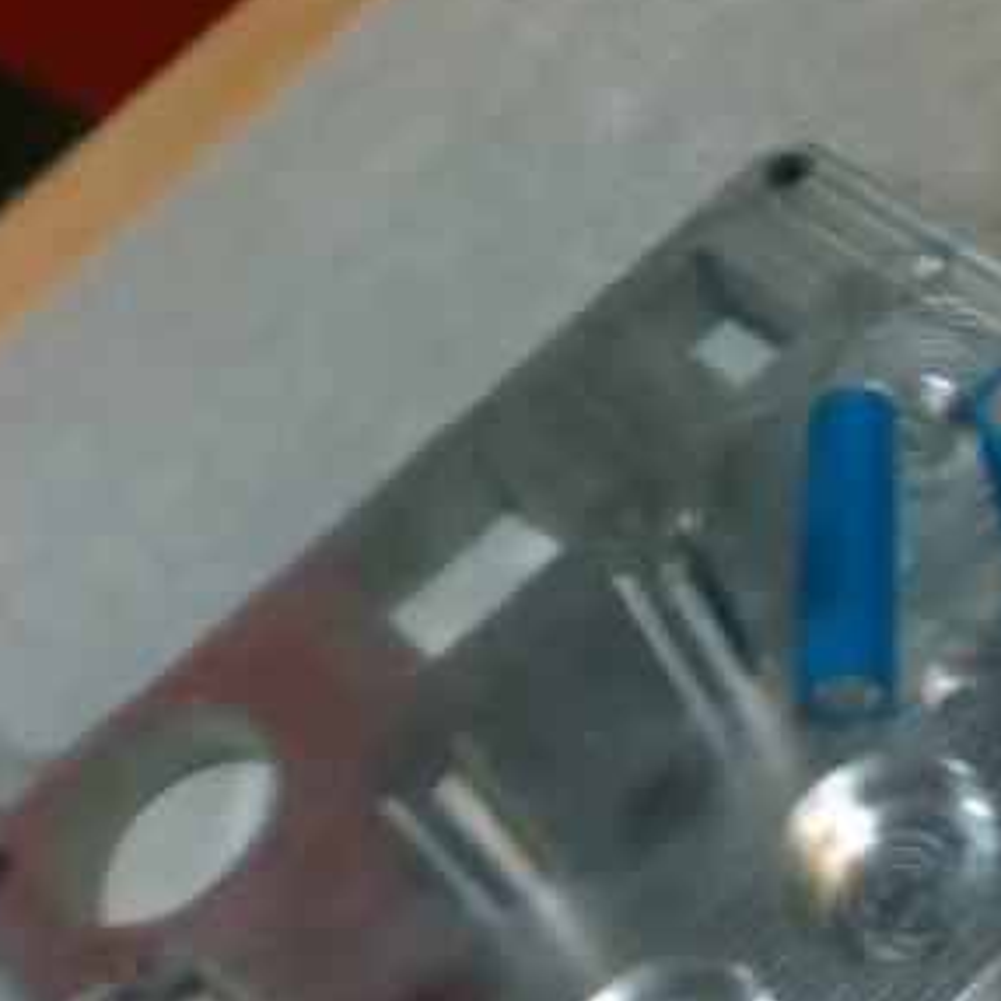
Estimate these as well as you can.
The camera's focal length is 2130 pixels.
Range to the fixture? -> 361 millimeters
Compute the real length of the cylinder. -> 67 millimeters
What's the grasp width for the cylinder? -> 17 millimeters
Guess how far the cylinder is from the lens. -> 390 millimeters
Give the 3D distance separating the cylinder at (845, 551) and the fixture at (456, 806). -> 86 millimeters
